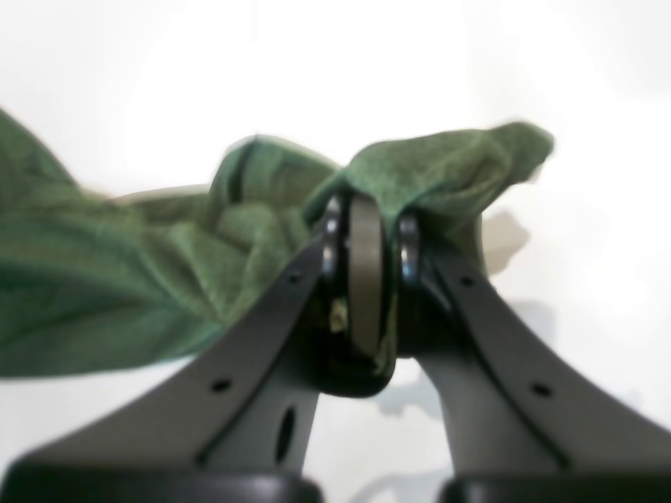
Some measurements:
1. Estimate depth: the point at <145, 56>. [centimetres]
About 31.6 centimetres from the camera.
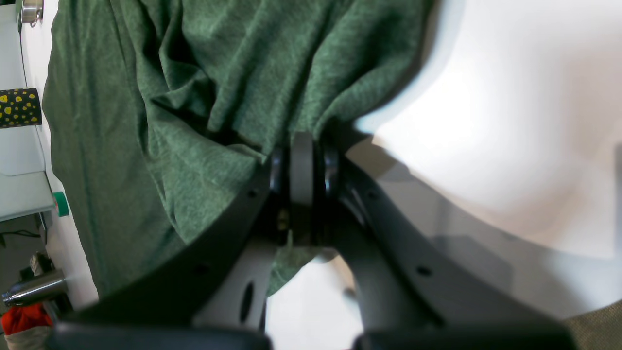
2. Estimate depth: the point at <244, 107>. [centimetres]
About 13.3 centimetres from the camera.
